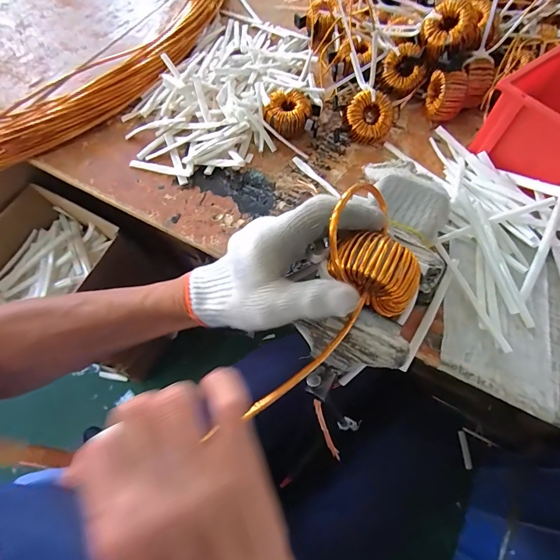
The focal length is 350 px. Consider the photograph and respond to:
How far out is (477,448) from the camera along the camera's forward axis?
3.648ft

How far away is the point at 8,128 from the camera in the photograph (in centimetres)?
55.6

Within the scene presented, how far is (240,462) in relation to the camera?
18.7cm

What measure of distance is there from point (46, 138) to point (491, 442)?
1.387 m

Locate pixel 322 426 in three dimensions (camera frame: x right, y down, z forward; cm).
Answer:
(4.2, 14.6, 35.0)

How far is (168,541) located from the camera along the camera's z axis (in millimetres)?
166

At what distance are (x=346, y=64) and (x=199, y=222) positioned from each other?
0.385 m

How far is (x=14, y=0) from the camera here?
0.777 metres

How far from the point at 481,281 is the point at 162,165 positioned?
0.481 m

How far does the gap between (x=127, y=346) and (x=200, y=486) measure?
0.180 m

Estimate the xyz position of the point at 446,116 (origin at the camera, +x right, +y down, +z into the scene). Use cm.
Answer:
(26.1, -25.6, 55.1)

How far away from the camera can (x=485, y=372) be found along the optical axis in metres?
0.400

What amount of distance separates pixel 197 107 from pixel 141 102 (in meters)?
0.103

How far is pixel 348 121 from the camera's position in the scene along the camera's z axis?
1.710ft

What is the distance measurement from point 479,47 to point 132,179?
0.561 metres

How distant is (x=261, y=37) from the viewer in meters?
0.676

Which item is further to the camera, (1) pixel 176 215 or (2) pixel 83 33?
(2) pixel 83 33

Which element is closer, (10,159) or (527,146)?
(527,146)

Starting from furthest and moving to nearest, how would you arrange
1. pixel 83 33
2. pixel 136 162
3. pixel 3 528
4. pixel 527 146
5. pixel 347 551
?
1. pixel 347 551
2. pixel 83 33
3. pixel 136 162
4. pixel 527 146
5. pixel 3 528

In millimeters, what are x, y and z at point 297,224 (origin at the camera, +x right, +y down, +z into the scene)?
(13, -42, 267)

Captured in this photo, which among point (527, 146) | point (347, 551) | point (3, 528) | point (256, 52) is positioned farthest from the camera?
point (347, 551)

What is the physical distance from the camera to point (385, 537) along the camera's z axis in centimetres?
113.3

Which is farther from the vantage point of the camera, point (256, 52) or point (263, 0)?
point (263, 0)
